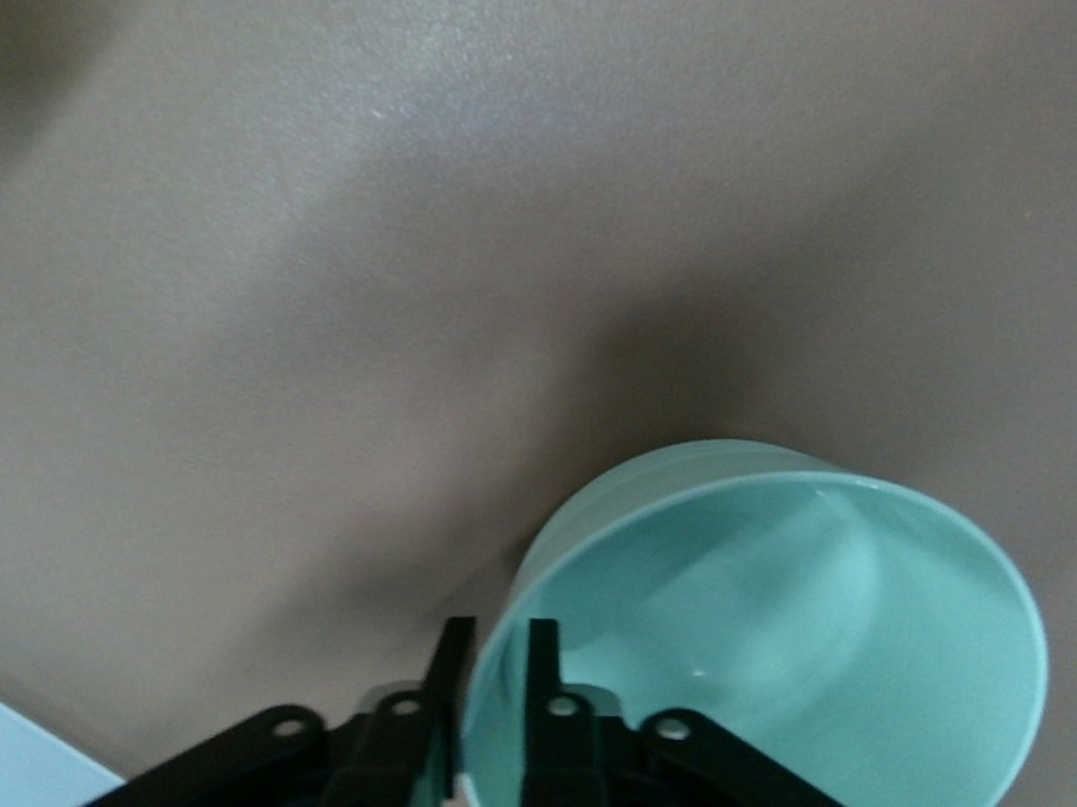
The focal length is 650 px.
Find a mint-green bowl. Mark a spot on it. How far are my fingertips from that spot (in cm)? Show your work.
Where the fingertips would meet: at (502, 657), depth ≈ 16.4 cm
Mint-green bowl: at (761, 587), depth ≈ 16.5 cm
Ahead = object depth − fingertip depth = 16.5 − 16.4 = 0.1 cm
Right of the fingertips ≈ 6.6 cm
Down from the fingertips ≈ -1.7 cm
Straight-line distance = √(ahead² + right² + down²) = √(0.1² + 6.6² + (-1.7)²) = 6.8 cm
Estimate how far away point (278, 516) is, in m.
0.162
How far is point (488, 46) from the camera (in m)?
0.126
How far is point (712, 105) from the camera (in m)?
0.131
